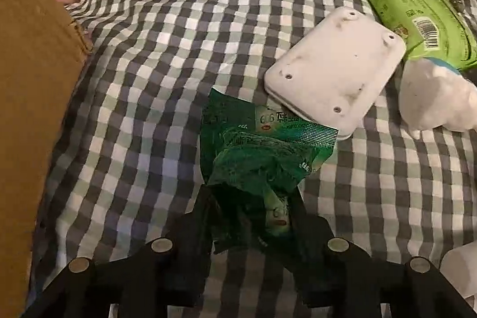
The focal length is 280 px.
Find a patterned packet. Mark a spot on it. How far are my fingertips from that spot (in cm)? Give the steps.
Where the fingertips would meet: pixel (248, 195), depth ≈ 13.1 cm
Patterned packet: pixel (257, 151), depth ≈ 10.2 cm
Forward = object depth - fingertip depth = 10.2 - 13.1 = -2.9 cm
Right of the fingertips ≈ 0.3 cm
Down from the fingertips ≈ -2.4 cm
Total distance = sqrt(forward^2 + right^2 + down^2) = sqrt((-2.9)^2 + 0.3^2 + (-2.4)^2) = 3.8 cm
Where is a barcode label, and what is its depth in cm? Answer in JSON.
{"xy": [425, 26], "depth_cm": 17.7}
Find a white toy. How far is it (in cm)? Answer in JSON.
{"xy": [435, 96], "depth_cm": 13.6}
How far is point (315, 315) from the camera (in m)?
0.114
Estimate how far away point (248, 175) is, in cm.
9.6
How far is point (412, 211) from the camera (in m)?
0.139
